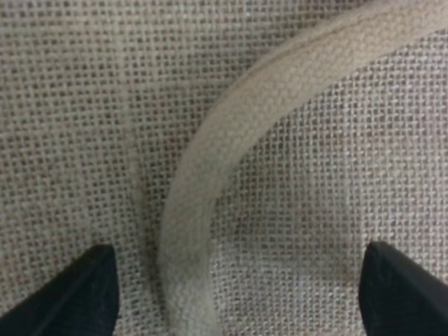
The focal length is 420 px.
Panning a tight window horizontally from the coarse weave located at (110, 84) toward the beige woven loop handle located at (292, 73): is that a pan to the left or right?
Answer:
Right
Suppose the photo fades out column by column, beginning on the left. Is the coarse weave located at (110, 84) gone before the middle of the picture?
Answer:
Yes
